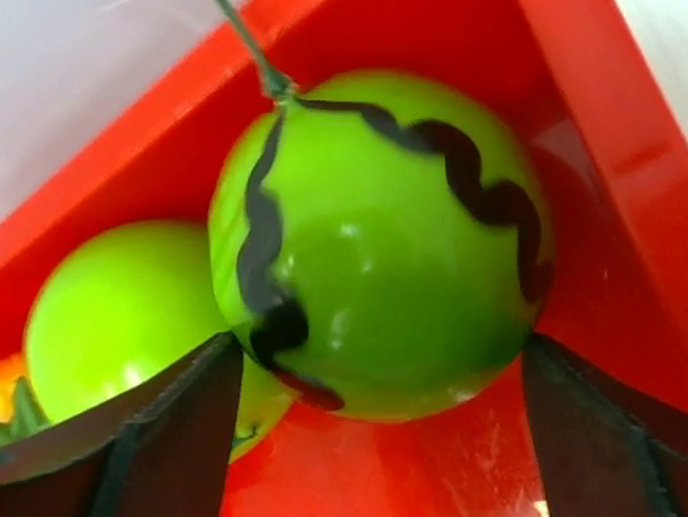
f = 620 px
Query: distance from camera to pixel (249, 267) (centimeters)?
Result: around 12.4 cm
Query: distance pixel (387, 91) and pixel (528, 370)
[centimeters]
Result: around 7.1 cm
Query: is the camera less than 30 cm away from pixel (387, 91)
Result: yep
